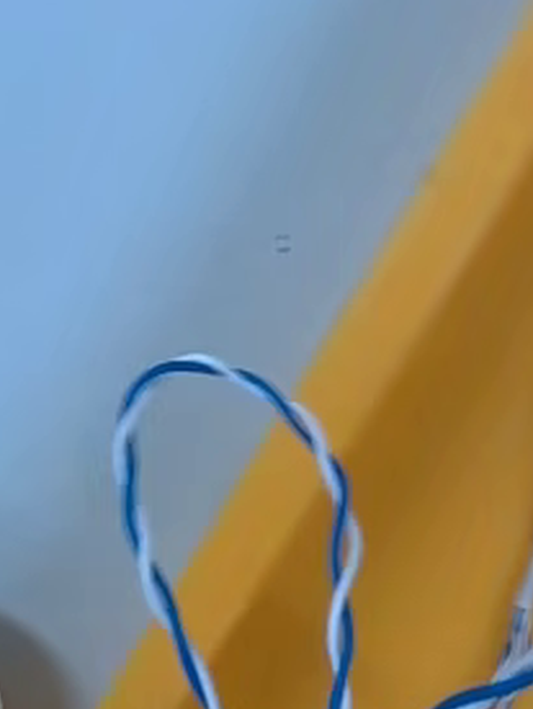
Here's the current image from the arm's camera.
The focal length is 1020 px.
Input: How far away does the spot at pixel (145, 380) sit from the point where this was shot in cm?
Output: 29.8cm.
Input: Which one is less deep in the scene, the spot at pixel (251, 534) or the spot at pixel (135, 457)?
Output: The spot at pixel (251, 534).
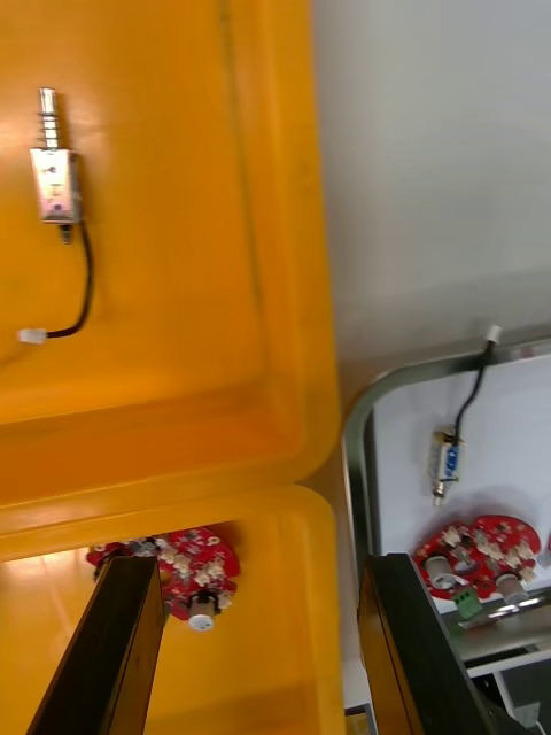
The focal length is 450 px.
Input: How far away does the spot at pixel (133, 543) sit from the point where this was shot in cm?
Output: 26.8cm.
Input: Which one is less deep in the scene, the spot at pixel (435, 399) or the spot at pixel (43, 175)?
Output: The spot at pixel (43, 175).
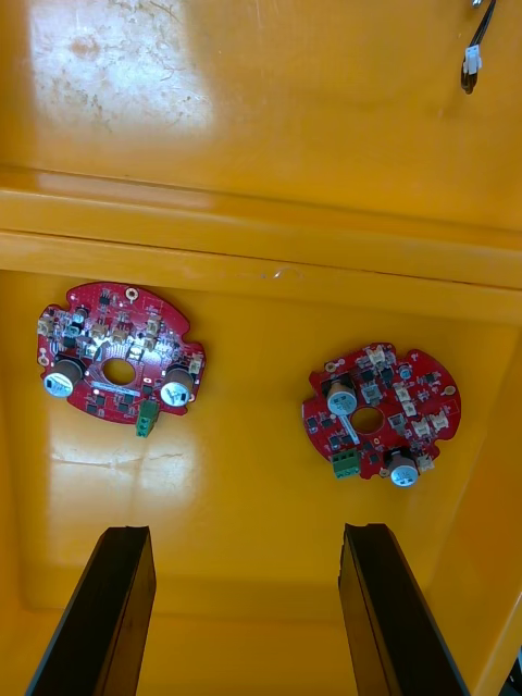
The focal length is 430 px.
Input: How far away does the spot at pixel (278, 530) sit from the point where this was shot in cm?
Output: 29.6cm.
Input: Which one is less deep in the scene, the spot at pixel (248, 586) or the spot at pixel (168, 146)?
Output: The spot at pixel (168, 146).
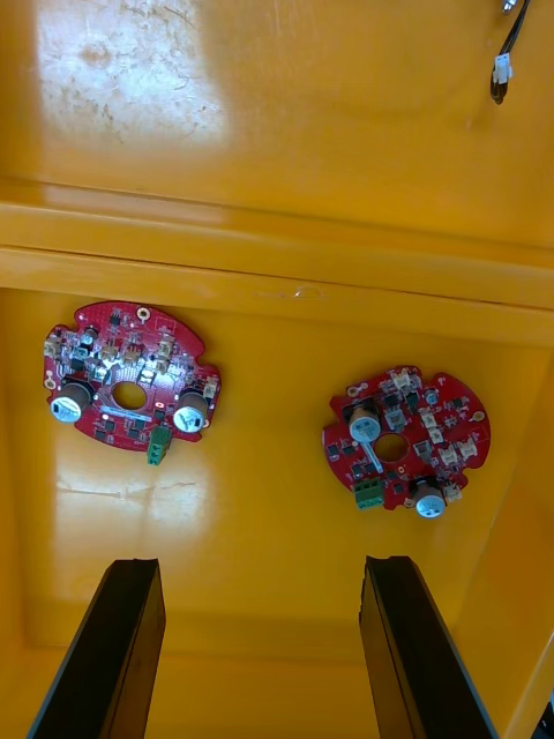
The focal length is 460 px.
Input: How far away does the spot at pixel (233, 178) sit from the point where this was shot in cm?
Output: 21.5cm.
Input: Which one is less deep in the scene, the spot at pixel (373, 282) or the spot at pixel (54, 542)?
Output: The spot at pixel (373, 282).
